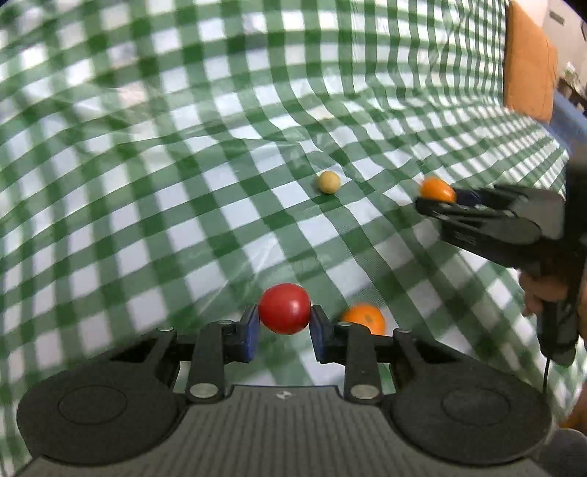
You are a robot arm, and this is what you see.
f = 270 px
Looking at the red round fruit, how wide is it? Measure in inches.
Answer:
approx. 1.1 inches
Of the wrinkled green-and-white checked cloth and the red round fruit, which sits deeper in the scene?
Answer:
the wrinkled green-and-white checked cloth
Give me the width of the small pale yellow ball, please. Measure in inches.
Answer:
approx. 1.0 inches
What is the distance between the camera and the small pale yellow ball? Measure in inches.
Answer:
approx. 11.4 inches
